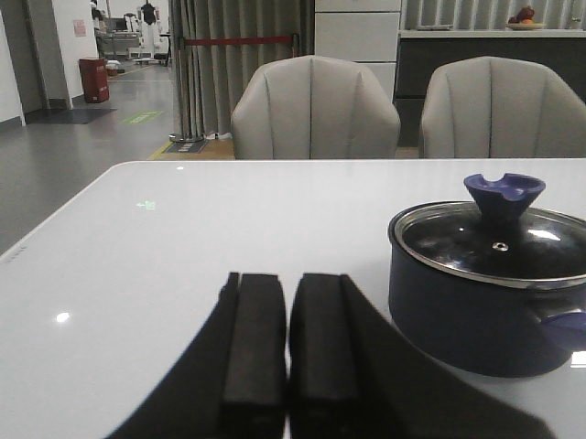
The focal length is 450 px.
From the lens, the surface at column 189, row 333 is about 0.41 m away.
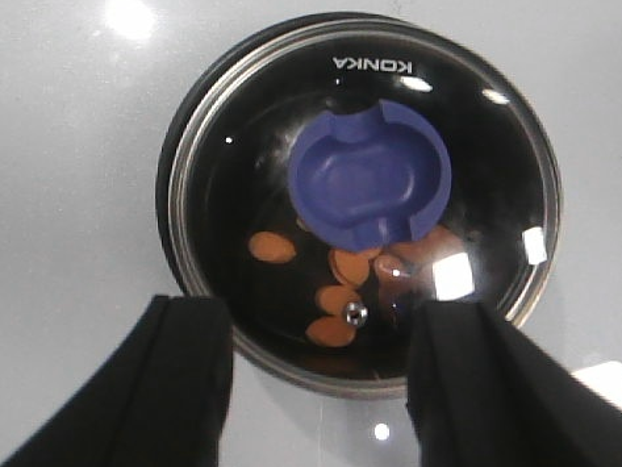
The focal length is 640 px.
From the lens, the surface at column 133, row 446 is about 0.08 m away.
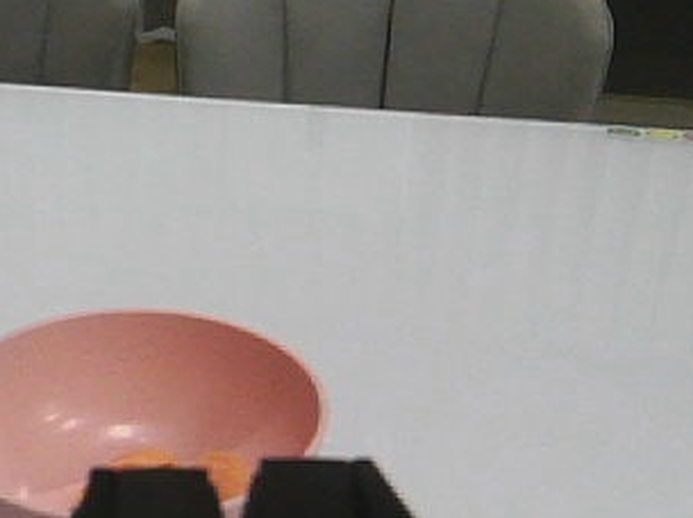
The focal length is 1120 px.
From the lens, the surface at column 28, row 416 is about 0.43 m away.
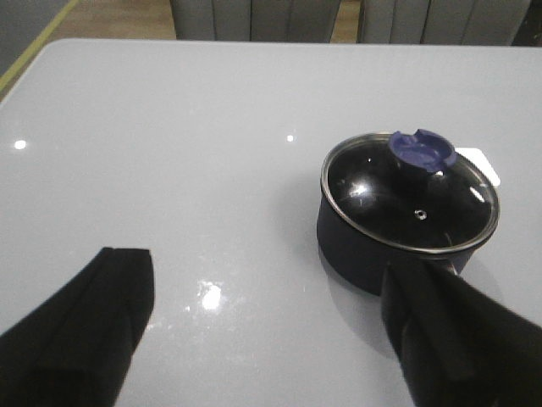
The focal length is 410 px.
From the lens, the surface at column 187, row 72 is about 0.74 m away.
